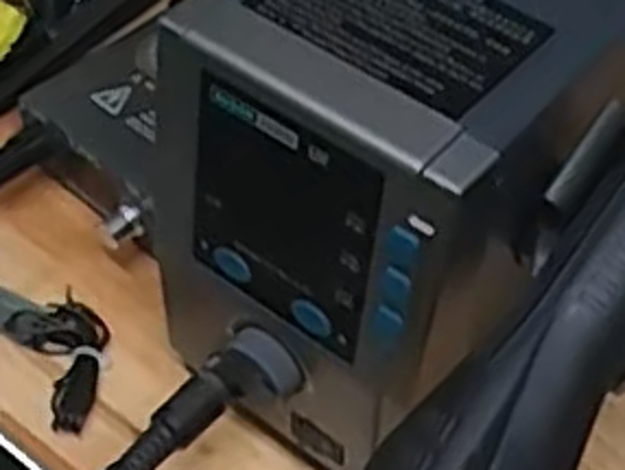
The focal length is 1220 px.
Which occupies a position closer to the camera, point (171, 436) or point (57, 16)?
point (171, 436)

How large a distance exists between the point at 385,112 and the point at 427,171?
0.86 inches

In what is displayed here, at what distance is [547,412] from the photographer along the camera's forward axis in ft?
1.026

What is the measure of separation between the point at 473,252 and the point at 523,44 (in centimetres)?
5.9

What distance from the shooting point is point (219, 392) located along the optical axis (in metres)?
0.415

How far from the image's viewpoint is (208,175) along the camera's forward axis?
367 millimetres

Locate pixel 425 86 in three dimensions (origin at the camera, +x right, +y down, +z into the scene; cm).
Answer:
(3.0, -4.0, 32.7)

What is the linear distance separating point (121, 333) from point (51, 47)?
14.9cm

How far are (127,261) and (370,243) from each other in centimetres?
18.9

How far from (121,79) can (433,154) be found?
0.736 ft

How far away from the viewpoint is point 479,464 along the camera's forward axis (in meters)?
0.302

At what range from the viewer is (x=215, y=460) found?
44.0 centimetres

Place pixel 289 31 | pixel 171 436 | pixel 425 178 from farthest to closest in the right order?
1. pixel 171 436
2. pixel 289 31
3. pixel 425 178

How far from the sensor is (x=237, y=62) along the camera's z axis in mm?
331

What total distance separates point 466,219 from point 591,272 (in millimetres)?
35

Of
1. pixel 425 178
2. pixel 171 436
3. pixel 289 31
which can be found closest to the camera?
pixel 425 178

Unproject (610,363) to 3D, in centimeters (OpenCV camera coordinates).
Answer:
(7.9, 3.4, 32.6)

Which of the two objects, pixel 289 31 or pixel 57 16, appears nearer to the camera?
pixel 289 31

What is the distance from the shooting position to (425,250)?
1.053 ft

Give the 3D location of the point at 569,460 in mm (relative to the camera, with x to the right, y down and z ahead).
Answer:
(66, 58, 315)

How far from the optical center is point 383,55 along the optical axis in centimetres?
33.4

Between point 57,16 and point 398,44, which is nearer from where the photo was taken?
point 398,44

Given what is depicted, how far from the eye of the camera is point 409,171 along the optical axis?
0.310m
